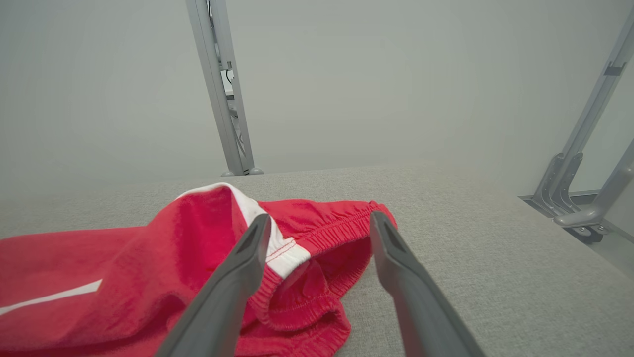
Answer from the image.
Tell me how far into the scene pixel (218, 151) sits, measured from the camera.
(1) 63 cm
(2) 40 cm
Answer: (1)
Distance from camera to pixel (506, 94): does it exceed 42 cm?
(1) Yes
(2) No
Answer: (1)
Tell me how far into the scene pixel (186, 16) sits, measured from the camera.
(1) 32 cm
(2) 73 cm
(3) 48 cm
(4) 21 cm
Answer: (3)
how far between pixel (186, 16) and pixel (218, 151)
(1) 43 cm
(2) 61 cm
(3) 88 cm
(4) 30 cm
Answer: (4)
